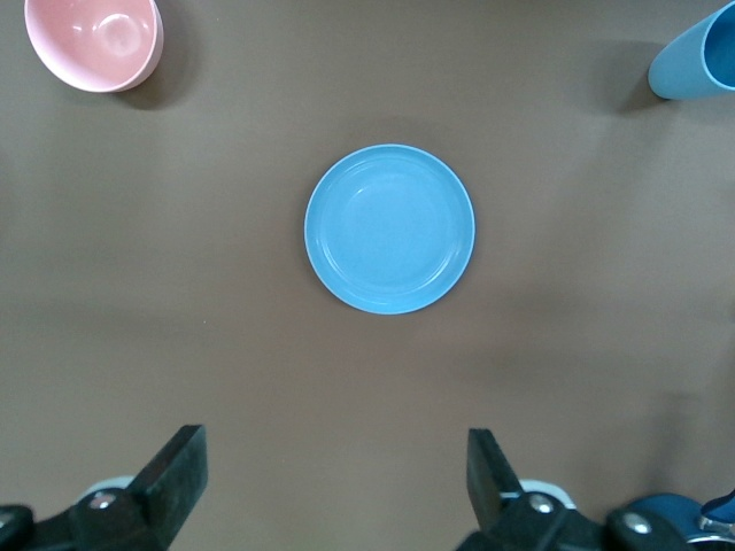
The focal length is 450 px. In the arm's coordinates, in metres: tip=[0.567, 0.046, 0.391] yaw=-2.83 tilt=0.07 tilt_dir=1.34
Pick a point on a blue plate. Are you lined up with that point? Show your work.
Blue plate: at (391, 227)
Spot straight below the gripper: (369, 271)
Error right in the picture ≈ 0.027 m
Error up in the picture ≈ 0.053 m
Picture right, in the arm's axes = (cos(yaw), sin(yaw)) = (cos(-2.83), sin(-2.83)) = (-0.952, -0.307)
Picture up, in the arm's axes = (-sin(yaw), cos(yaw)) = (0.307, -0.952)
Move = error right × picture right + error up × picture up = 0.027 × (-0.952, -0.307) + 0.053 × (0.307, -0.952) = (-0.009, -0.059) m
Target = tip + move = (0.567, 0.046) + (-0.009, -0.059) = (0.558, -0.013) m
Length of the move = √((-0.009)² + (-0.059)²) = 0.060 m
Lined up (within 0.02 m)? 0.060 ≥ 0.02, so no
